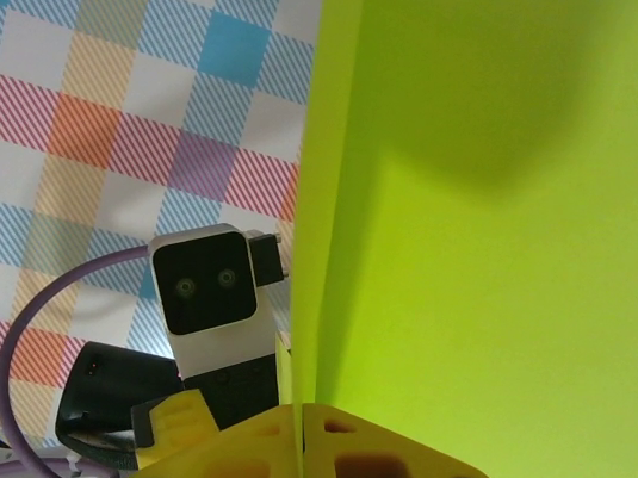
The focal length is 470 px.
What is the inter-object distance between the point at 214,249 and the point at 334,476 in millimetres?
148

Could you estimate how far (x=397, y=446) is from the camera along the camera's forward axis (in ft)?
0.23

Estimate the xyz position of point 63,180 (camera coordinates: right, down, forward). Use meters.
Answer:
(-0.233, -0.053, 0.417)

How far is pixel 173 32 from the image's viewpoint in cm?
42.3

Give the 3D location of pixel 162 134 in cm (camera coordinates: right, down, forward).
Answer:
(-14.4, -9.7, 42.8)

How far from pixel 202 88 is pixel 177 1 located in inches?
3.12

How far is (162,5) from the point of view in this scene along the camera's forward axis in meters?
0.42

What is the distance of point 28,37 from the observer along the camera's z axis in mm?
405

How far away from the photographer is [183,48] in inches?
16.76

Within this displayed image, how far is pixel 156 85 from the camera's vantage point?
0.42 m

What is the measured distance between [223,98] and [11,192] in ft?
0.69

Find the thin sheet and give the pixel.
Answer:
(502,205)

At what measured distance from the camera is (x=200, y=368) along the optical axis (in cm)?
20.3

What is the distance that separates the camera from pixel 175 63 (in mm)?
426

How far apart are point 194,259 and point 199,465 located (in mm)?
141
